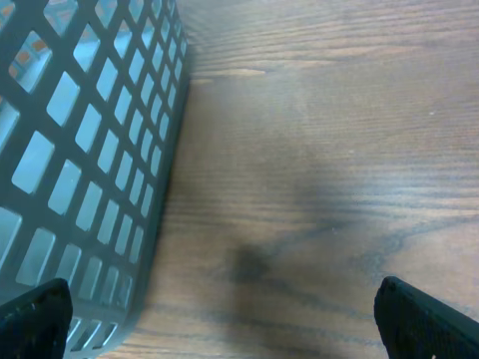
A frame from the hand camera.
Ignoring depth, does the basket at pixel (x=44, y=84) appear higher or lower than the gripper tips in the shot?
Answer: Higher
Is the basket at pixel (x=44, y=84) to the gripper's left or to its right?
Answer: Left
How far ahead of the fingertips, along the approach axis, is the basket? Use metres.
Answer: Approximately 0.07 m
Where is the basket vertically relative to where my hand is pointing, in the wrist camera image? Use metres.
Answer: 0.05 m up
